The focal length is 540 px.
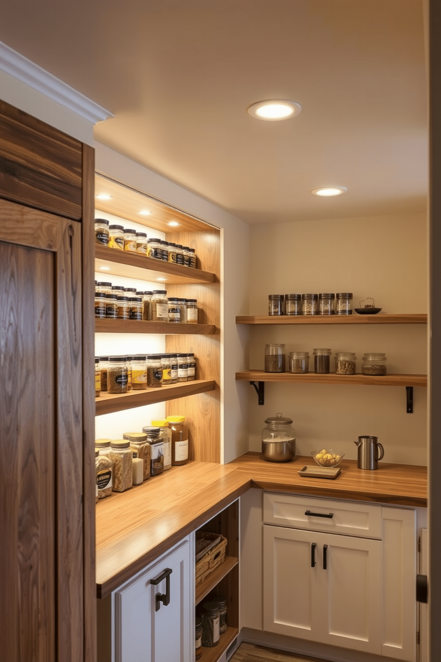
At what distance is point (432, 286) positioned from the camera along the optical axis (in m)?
0.62

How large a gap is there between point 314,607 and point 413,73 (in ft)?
8.14

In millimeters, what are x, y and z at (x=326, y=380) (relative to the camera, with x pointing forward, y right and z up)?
(3125, 609, -286)

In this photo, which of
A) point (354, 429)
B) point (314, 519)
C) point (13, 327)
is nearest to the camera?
point (13, 327)

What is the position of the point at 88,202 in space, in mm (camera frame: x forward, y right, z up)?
(1670, -406, 395)

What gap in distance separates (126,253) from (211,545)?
1481 mm

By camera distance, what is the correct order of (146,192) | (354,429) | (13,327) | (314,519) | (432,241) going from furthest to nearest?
1. (354,429)
2. (314,519)
3. (146,192)
4. (13,327)
5. (432,241)

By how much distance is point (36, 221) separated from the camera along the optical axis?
4.75ft

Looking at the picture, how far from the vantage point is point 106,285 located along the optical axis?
7.43 ft

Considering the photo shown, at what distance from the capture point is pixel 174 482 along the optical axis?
2756 millimetres

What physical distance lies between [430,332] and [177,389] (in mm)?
2102

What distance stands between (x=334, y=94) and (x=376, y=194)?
49.9 inches

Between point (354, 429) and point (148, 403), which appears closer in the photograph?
point (148, 403)

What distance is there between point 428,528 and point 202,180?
84.7 inches

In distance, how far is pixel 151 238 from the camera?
2.74 meters

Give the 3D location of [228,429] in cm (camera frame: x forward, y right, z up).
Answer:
(323, 5, -59)

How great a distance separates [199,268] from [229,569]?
165cm

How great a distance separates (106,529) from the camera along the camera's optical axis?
2.10 m

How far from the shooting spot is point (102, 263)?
2.28 m

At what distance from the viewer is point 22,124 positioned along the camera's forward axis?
1408 millimetres

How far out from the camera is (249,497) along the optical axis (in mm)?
2926

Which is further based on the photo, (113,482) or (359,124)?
(113,482)

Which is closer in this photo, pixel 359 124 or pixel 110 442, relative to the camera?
pixel 359 124
